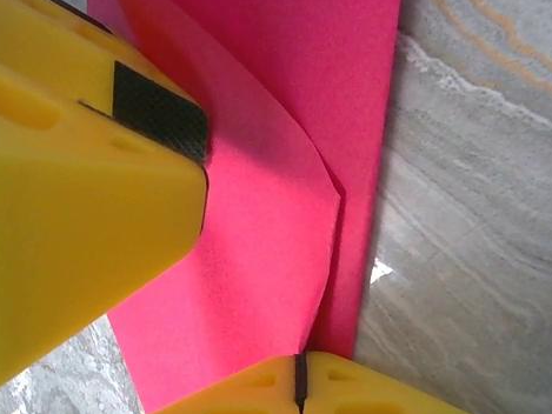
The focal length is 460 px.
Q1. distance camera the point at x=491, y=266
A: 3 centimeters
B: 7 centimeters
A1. B

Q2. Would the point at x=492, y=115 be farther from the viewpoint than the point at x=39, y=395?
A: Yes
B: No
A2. B

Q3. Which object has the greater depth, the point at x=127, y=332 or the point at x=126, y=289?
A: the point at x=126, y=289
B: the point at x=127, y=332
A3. B

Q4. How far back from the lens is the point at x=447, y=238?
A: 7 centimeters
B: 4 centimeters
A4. A

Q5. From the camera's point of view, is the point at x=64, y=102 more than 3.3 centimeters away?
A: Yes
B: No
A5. A

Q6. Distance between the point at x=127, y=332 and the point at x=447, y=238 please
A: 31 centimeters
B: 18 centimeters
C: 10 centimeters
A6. C

